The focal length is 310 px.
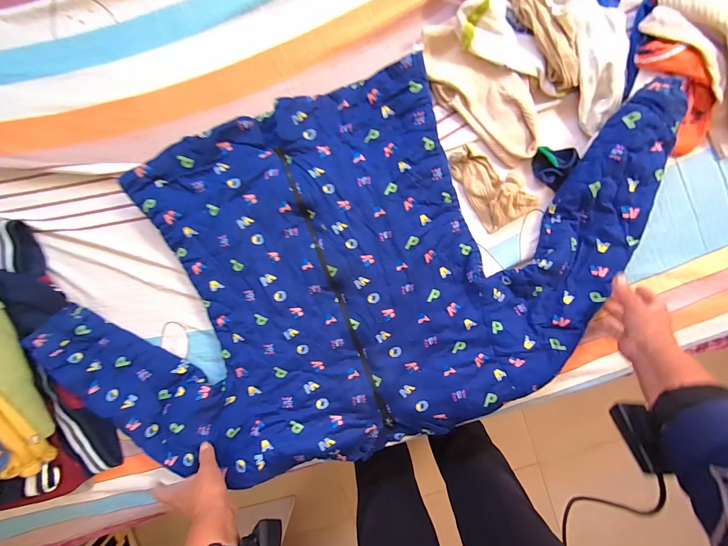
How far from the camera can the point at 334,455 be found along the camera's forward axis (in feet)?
1.581

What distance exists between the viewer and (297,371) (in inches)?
18.55

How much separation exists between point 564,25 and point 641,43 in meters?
0.112

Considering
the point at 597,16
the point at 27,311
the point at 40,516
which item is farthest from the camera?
the point at 40,516

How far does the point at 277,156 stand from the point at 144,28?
27.7cm

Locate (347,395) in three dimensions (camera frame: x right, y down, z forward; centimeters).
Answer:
(-2.6, 18.6, 46.7)

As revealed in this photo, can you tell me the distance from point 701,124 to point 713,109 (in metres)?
0.021

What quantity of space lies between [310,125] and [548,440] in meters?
1.038

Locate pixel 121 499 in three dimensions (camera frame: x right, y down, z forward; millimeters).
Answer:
(-430, 401, 542)

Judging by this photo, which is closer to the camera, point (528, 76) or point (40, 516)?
point (528, 76)

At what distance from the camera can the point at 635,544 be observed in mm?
653

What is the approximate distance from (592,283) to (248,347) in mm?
510

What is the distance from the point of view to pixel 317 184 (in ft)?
1.450

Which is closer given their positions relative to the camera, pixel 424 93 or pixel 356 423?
pixel 424 93

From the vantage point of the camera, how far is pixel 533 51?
0.406 m

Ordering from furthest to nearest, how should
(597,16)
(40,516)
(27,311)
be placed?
(40,516), (27,311), (597,16)

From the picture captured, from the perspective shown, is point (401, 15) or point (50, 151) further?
point (50, 151)

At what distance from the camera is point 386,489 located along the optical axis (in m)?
0.556

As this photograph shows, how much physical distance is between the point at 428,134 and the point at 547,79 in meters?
0.180

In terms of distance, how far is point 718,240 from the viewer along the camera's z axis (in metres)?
0.455

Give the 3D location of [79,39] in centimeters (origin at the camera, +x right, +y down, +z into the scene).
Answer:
(-42.2, -34.7, 45.3)

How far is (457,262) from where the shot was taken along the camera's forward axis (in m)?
0.456

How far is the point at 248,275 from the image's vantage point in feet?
1.502
